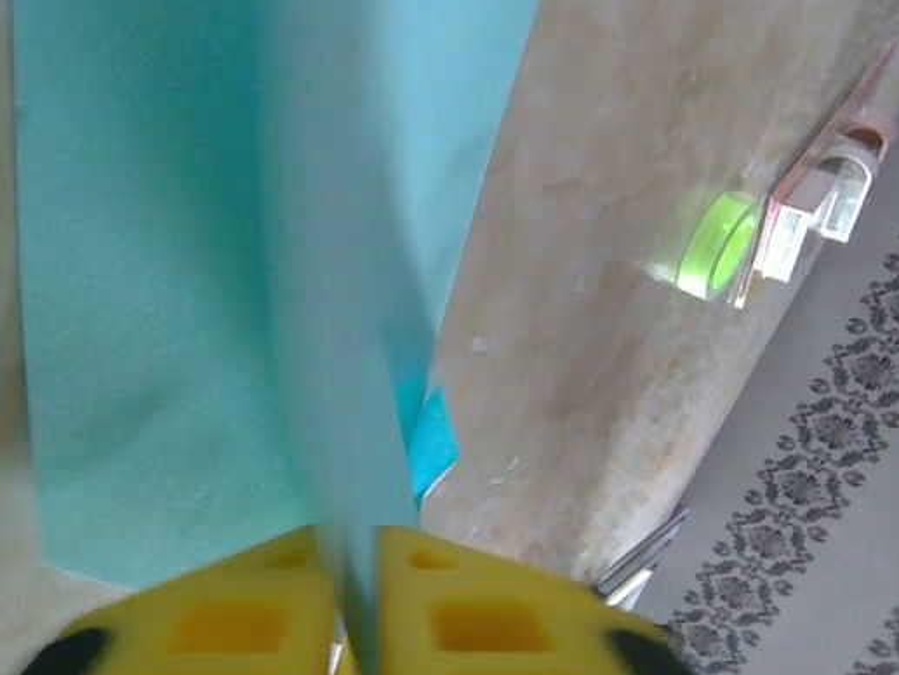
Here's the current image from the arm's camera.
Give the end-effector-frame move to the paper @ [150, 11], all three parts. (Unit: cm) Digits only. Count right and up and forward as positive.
(-2.5, 6.8, 2.0)

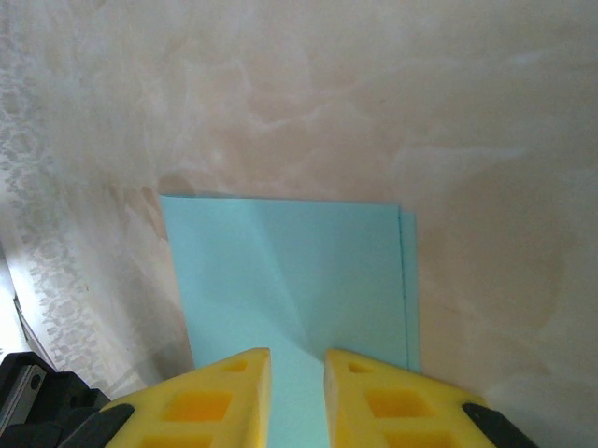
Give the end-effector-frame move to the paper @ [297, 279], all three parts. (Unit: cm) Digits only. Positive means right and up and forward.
(-0.1, 2.0, 1.0)

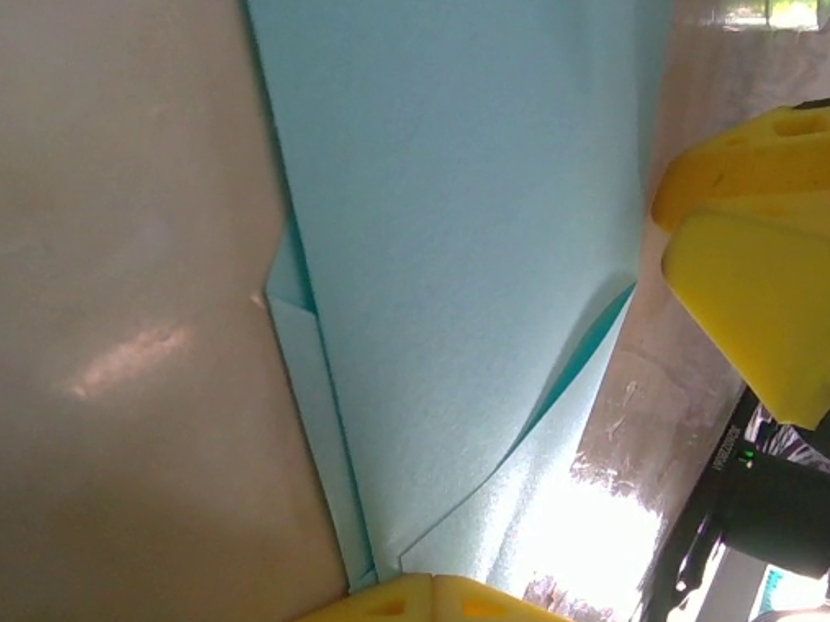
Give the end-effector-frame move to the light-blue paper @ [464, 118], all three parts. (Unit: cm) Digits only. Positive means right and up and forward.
(0.4, 6.6, 1.1)

